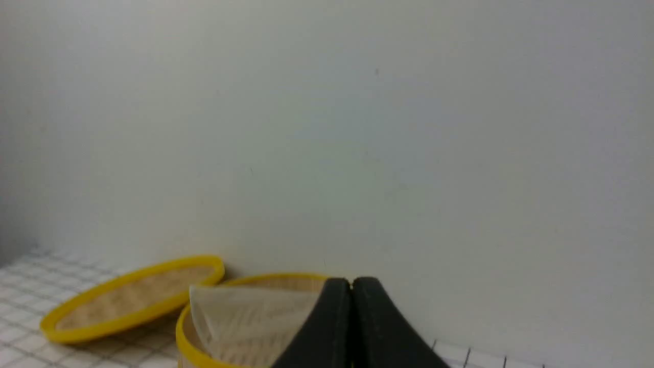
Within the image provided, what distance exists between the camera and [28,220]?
40.14 inches

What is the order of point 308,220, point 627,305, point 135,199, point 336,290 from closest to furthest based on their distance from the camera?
point 336,290, point 627,305, point 308,220, point 135,199

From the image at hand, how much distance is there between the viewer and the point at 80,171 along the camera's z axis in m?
0.899

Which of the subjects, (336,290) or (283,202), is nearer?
(336,290)

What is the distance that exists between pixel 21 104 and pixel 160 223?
1.297 ft

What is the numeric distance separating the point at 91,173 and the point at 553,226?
0.800 meters

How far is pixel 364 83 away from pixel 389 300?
534mm

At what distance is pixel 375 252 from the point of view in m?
0.670

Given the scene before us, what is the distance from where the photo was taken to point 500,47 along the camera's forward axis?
0.527 metres

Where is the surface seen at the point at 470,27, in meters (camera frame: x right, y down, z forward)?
(0.154, -0.189, 0.534)

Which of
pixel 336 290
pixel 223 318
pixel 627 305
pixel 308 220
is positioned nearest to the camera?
pixel 336 290

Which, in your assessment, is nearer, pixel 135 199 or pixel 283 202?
pixel 283 202

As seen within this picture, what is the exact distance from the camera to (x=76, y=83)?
83.8cm

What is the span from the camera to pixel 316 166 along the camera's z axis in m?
0.671

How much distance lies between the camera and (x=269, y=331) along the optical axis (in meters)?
0.624

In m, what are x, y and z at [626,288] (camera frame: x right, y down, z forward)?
(0.338, 0.112, 0.545)

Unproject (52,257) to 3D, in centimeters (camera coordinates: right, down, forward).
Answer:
(-62.1, 14.2, 101.7)

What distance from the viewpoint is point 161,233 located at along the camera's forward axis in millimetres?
847

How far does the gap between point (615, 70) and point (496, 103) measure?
0.122 meters

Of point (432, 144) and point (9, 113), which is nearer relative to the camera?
point (432, 144)

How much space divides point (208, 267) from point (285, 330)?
0.735 ft

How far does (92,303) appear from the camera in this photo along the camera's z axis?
73.2cm

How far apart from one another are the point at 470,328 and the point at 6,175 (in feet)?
3.288
